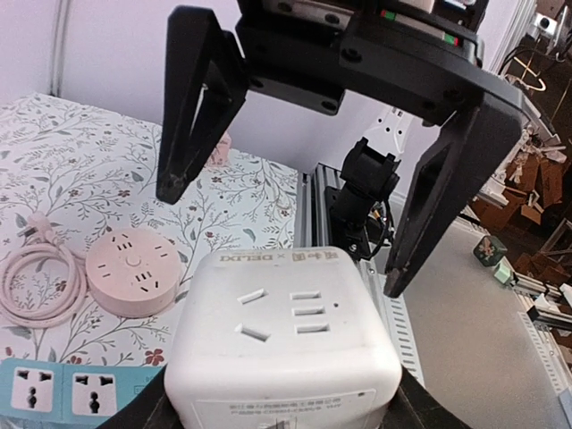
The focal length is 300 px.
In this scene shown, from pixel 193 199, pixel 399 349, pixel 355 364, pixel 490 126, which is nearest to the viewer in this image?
pixel 355 364

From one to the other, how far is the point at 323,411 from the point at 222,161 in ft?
1.69

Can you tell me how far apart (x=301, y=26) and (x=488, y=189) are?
129.9 centimetres

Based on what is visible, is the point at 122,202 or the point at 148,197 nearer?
the point at 122,202

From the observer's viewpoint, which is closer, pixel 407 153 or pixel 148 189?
pixel 148 189

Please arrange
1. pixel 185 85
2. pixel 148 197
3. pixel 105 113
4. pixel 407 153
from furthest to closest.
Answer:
pixel 407 153 > pixel 105 113 > pixel 148 197 > pixel 185 85

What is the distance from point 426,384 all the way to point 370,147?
33.5 cm

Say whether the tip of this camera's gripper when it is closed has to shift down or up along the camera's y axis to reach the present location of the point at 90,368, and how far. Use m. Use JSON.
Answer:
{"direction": "down", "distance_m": 0.066}

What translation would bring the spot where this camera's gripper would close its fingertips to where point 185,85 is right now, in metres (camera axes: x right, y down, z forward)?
(-0.038, -0.101, 0.014)

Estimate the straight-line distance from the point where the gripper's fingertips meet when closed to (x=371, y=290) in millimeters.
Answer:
339

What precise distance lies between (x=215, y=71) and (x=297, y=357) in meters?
0.12

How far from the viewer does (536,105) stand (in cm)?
48.1

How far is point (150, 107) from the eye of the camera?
65.1cm

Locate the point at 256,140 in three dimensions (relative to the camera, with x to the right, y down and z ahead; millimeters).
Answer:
(-60, -158, 685)

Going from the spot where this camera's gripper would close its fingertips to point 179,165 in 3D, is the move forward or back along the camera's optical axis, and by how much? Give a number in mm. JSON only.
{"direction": "forward", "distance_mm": 28}

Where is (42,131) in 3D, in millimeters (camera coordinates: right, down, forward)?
(-456, -148, 439)

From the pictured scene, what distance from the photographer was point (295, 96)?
0.503 ft

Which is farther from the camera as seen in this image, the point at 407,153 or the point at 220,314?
the point at 407,153

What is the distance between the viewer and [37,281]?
235 mm

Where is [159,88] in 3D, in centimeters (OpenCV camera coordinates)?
(-28.6, -27.9, 62.6)

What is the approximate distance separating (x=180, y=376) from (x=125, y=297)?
0.734 ft

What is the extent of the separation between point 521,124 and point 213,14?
12.1 centimetres

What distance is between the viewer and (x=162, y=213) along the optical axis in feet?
1.29

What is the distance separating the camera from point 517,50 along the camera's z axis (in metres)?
0.49

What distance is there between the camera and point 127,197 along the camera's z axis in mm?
392

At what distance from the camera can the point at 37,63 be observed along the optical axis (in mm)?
521

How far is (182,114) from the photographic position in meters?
0.11
